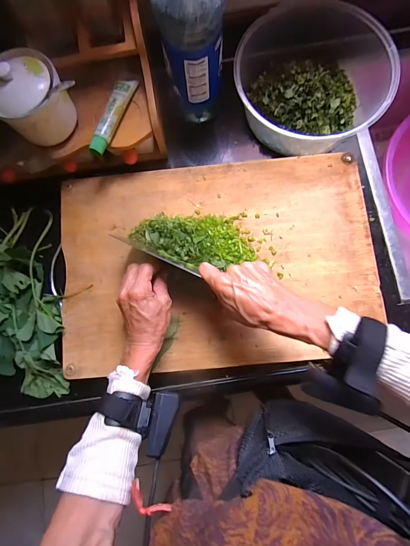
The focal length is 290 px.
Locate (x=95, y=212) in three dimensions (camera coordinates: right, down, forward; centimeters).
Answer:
(-18.4, -10.1, 48.8)

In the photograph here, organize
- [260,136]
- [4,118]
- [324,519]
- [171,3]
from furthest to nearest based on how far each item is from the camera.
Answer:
1. [260,136]
2. [4,118]
3. [171,3]
4. [324,519]

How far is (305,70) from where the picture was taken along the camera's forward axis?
17.88 inches

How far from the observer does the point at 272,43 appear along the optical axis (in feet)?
1.584

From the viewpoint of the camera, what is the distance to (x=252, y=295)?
320mm

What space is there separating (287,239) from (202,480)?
0.352m

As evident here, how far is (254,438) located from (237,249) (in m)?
0.258

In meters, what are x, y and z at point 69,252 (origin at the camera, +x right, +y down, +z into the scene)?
(-0.222, -0.034, 0.478)

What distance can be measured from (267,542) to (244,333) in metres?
0.245

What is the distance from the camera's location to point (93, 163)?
494 mm

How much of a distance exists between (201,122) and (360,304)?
0.436 m

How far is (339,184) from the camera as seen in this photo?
47.6 cm

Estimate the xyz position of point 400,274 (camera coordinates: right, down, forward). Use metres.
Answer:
(0.321, 0.003, 0.479)

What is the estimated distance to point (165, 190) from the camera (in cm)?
48.5

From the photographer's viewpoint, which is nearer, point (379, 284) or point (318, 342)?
point (318, 342)

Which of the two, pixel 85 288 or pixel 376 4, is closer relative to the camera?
pixel 85 288

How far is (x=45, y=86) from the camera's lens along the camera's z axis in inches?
14.71

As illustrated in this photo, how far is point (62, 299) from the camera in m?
0.468

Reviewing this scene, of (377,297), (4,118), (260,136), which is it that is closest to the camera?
(4,118)

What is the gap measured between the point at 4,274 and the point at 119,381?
0.276 meters

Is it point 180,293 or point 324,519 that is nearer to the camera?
point 324,519

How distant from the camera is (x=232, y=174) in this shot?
487 millimetres

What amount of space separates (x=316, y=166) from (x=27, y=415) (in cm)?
170.9
